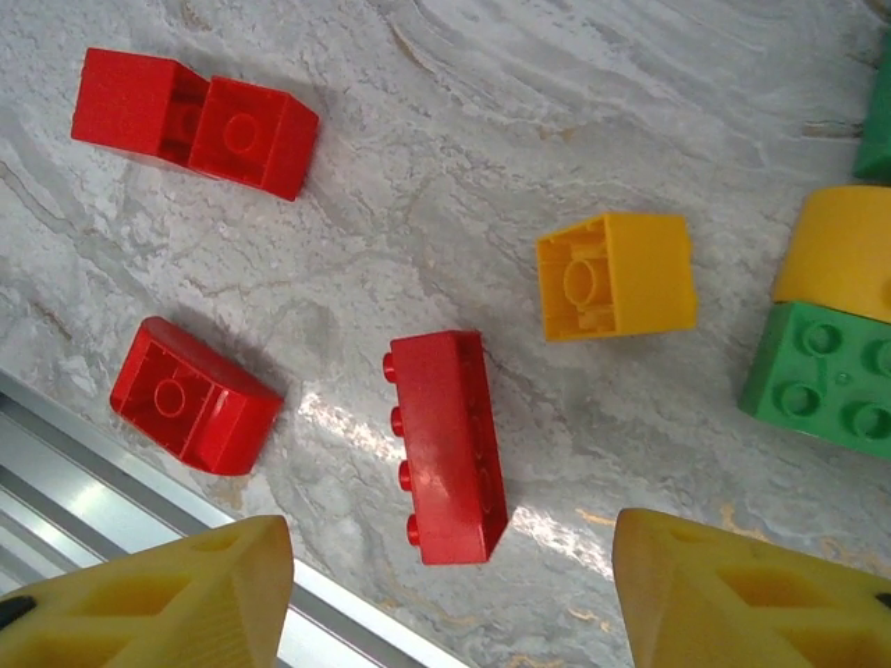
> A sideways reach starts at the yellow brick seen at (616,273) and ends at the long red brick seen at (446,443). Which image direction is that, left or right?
left
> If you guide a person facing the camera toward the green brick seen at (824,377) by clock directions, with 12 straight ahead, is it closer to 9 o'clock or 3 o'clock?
9 o'clock
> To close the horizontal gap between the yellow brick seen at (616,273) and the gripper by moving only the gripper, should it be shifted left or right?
right
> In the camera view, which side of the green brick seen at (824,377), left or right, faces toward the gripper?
left
